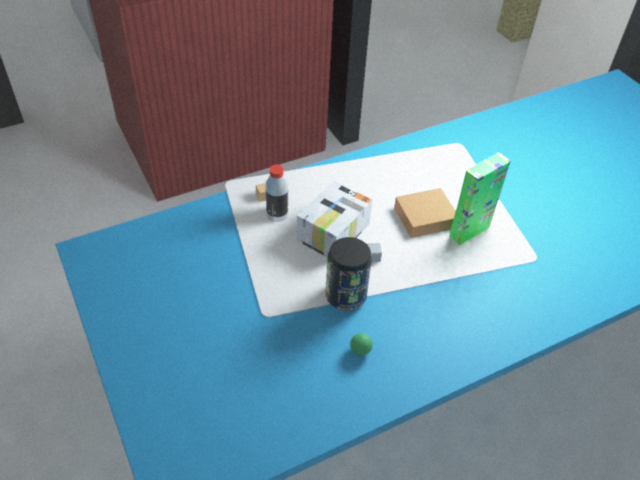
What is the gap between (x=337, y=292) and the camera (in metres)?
1.302

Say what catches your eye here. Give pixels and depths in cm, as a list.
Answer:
- jar (348, 273): 125.6 cm

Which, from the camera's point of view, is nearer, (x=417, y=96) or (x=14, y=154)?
(x=14, y=154)

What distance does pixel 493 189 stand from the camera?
4.601 feet

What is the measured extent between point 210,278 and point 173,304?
0.311ft

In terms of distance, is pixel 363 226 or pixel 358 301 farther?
pixel 363 226

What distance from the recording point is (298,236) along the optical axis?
145.1 cm

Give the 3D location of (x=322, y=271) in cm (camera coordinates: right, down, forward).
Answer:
(0.5, 6.6, 140.9)

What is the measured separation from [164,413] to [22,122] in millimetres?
2084

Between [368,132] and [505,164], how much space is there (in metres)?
1.558

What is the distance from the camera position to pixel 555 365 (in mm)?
2116

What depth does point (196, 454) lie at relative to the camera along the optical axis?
1.131 meters

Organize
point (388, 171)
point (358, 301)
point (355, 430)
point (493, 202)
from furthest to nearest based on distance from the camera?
point (388, 171) → point (493, 202) → point (358, 301) → point (355, 430)

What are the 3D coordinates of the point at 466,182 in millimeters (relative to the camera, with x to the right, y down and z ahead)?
(295, -116, 1363)

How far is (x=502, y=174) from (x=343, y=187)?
0.334 m

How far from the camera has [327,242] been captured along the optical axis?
1.402 meters

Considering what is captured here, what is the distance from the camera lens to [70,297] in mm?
2233

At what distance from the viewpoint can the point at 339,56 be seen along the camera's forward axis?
257.3 cm
